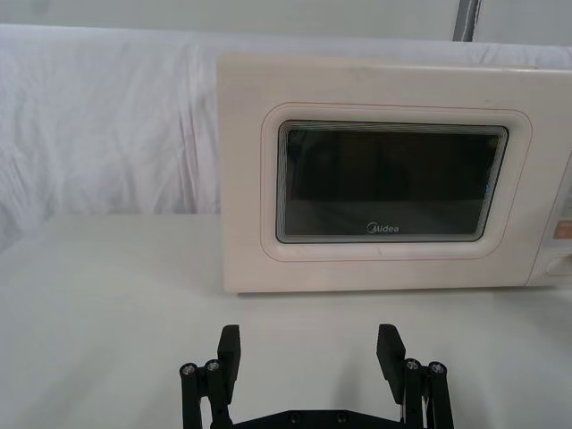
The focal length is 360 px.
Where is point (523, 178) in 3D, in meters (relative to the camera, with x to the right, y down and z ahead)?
(0.242, -0.038, 0.361)

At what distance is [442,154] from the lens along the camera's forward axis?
1.145 ft

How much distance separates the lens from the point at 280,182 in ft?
1.13

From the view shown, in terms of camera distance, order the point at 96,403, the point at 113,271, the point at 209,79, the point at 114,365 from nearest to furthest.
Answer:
the point at 96,403 → the point at 114,365 → the point at 113,271 → the point at 209,79

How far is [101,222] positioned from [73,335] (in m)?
0.29

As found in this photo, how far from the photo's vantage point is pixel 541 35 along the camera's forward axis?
33.83 inches

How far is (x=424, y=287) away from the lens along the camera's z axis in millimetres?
403

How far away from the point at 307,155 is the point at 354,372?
0.20 m

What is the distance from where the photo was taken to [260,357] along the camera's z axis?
12.78 inches

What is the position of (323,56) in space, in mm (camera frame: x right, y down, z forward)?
(30, -137, 304)

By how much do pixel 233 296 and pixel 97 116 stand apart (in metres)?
0.45

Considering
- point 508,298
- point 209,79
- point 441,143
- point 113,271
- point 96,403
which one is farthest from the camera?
point 209,79

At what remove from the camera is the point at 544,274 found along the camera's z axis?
41.0 cm

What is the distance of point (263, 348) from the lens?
13.19 inches

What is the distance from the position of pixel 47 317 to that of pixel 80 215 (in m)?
0.30

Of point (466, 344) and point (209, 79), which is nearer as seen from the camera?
point (466, 344)

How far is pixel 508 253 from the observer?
394 mm

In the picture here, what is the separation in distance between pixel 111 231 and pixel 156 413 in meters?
0.37

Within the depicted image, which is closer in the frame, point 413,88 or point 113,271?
point 413,88

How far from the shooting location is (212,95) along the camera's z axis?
0.64 meters

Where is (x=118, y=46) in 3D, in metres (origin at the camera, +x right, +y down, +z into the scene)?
(-0.291, -0.288, 0.600)

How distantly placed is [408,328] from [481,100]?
0.23 meters

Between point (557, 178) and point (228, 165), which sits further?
point (557, 178)
